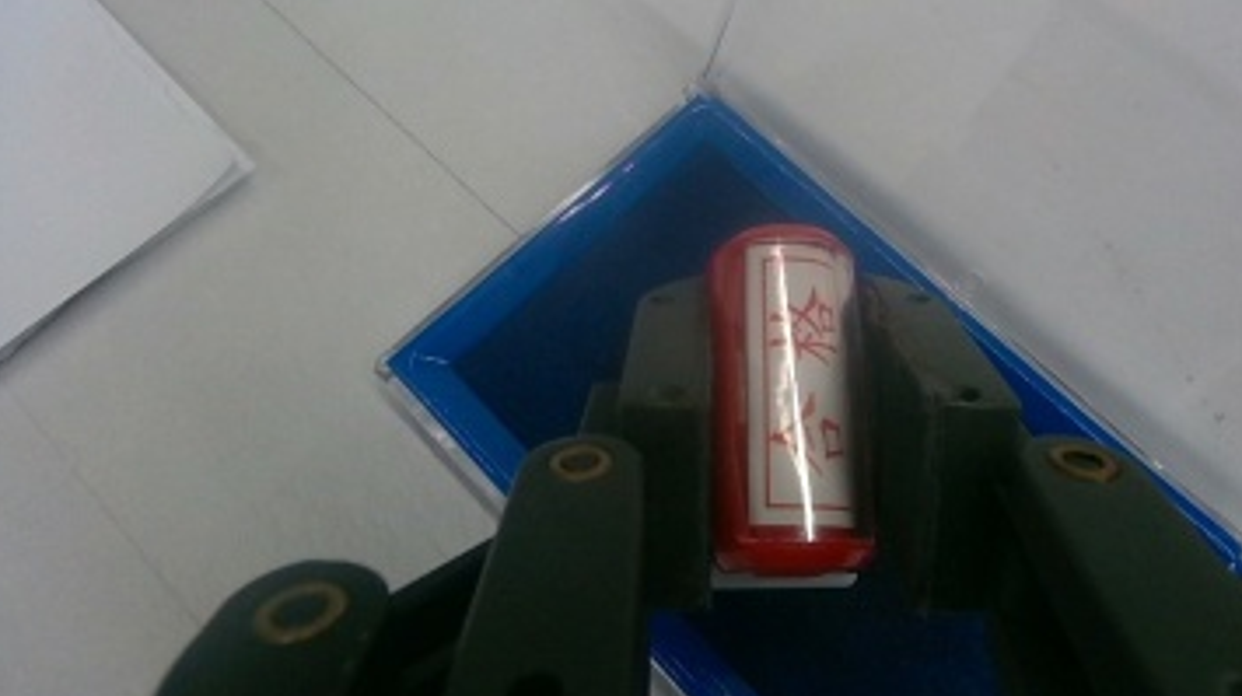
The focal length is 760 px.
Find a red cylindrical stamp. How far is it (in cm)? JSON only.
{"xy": [781, 274], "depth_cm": 9.9}
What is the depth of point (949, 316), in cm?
9.3
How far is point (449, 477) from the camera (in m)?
0.145
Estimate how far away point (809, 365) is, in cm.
9.5
